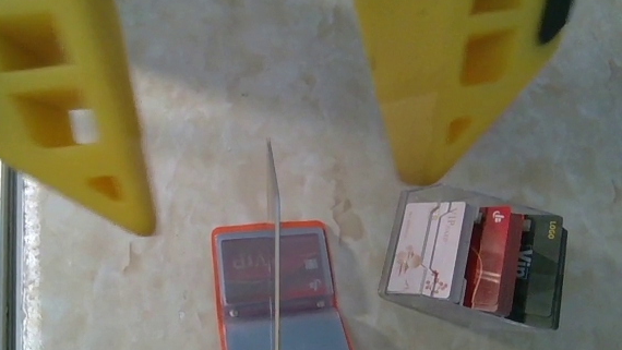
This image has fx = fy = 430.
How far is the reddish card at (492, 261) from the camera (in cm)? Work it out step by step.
True size ~ 9.0 cm
Edges: (486, 311), (500, 206)
Apparent size = sqrt((500 - 486)**2 + (311 - 206)**2) = 106 px
Distance = focal length * true size / apparent size = 430 * 9.0 / 106 = 36.5 cm
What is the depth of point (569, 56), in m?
0.499
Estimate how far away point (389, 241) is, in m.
0.398
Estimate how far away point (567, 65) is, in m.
0.494
